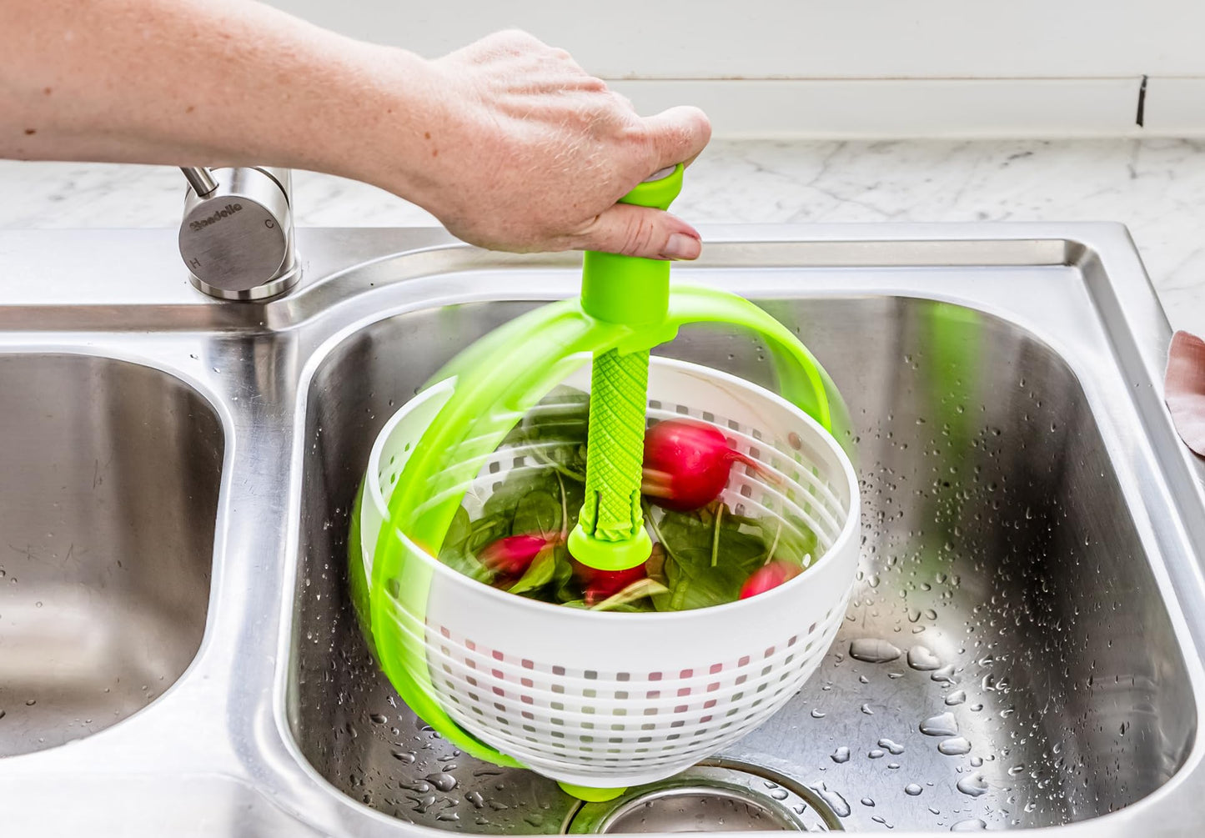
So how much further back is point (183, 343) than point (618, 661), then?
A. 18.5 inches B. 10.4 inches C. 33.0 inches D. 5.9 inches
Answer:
B
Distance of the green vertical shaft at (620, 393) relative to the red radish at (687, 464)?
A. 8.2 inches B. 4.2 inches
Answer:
B
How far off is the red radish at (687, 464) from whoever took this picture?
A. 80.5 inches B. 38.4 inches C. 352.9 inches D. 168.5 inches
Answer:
B
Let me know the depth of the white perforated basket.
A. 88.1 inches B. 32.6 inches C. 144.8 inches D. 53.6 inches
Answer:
B
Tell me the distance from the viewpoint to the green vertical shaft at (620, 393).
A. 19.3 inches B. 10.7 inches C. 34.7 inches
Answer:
C
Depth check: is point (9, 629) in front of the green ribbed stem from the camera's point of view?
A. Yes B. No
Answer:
B
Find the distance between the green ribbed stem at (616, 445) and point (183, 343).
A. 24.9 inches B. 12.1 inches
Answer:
B
